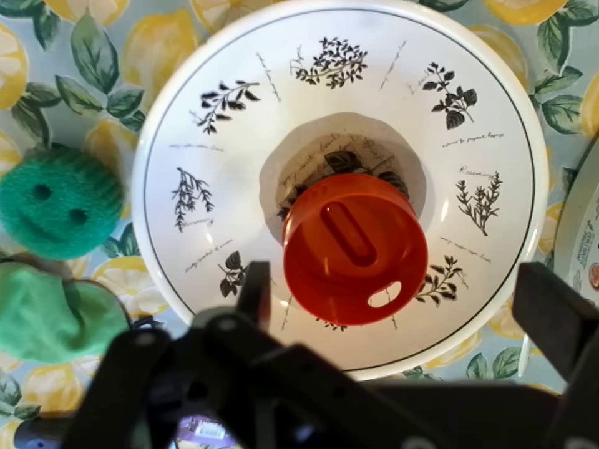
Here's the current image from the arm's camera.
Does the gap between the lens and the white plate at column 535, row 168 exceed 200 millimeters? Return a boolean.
true

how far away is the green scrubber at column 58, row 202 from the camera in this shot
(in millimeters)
398 millimeters

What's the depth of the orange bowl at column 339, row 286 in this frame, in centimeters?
43.0 centimeters

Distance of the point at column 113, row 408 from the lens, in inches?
3.4 inches

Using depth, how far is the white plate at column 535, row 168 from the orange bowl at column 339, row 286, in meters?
0.194 meters

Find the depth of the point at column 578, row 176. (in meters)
0.408 meters

